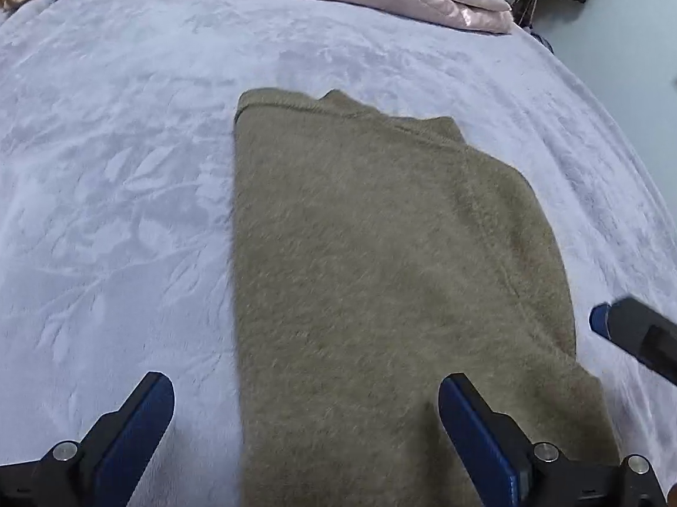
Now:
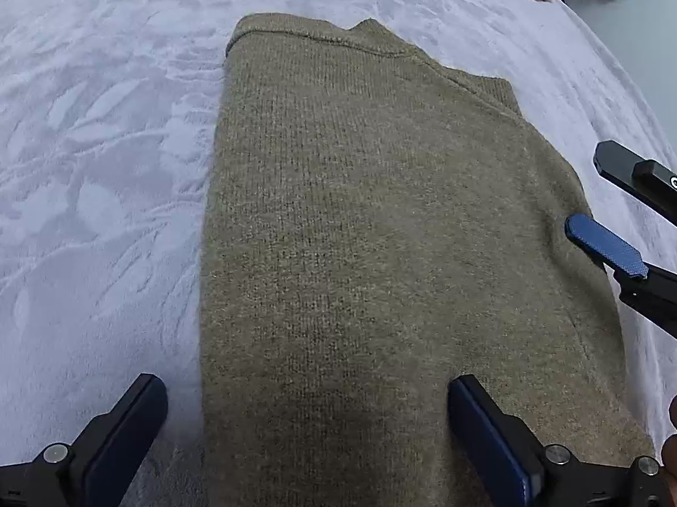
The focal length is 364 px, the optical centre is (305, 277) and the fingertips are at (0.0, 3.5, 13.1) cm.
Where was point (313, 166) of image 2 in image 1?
[297, 194]
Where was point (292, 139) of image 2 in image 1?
[283, 179]
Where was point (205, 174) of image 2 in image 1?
[230, 211]
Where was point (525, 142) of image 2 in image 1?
[464, 162]
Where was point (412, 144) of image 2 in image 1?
[365, 177]
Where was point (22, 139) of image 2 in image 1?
[85, 188]
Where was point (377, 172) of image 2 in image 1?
[339, 196]
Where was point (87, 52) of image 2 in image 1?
[128, 123]
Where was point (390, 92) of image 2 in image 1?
[350, 142]
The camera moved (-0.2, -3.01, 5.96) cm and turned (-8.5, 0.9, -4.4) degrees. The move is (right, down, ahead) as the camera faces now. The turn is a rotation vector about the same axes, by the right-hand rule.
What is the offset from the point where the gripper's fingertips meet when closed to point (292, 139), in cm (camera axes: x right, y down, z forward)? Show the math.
In image 1: (283, 179)
Lens distortion: too large to triangulate
Depth ≈ 11.6 cm
Right of the camera ≈ -0.4 cm
Down from the camera ≈ -4.6 cm
From the fingertips = (right, down, depth) - fingertips = (-0.4, -4.6, 11.6) - (0.0, 3.5, 13.1) = (-0.4, -8.1, -1.5) cm
Would the fingertips close on that exact spot? no
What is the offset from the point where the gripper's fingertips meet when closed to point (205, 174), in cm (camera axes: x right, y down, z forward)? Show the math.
In image 1: (230, 211)
Lens distortion: too large to triangulate
Depth ≈ 14.1 cm
Right of the camera ≈ -4.1 cm
Down from the camera ≈ -4.2 cm
From the fingertips = (right, down, depth) - fingertips = (-4.1, -4.2, 14.1) - (0.0, 3.5, 13.1) = (-4.1, -7.7, 1.0) cm
Would the fingertips close on that exact spot? no
